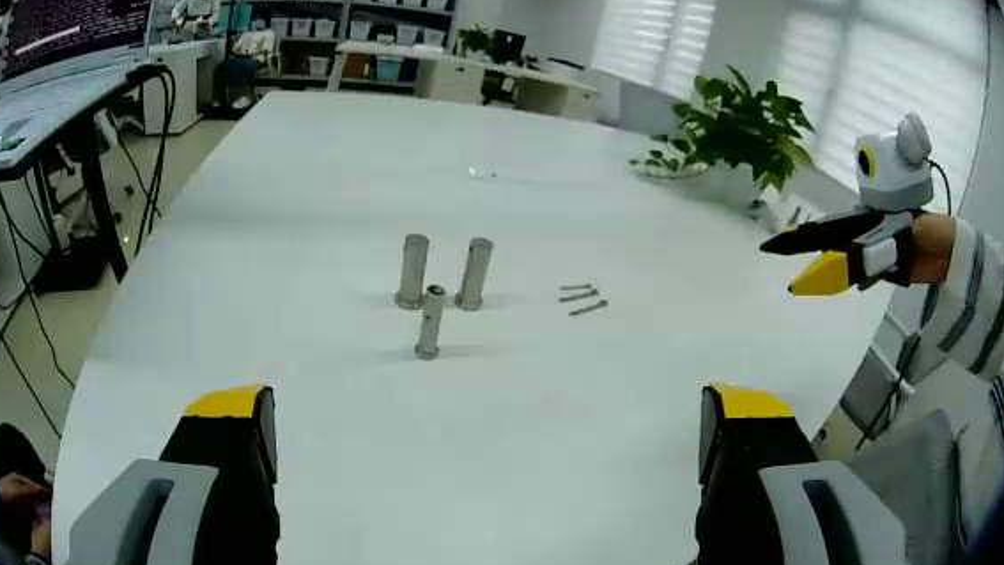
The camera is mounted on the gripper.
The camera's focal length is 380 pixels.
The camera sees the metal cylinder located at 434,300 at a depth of 26.0 centimetres.
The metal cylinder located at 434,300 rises 3.8 centimetres from the tabletop.
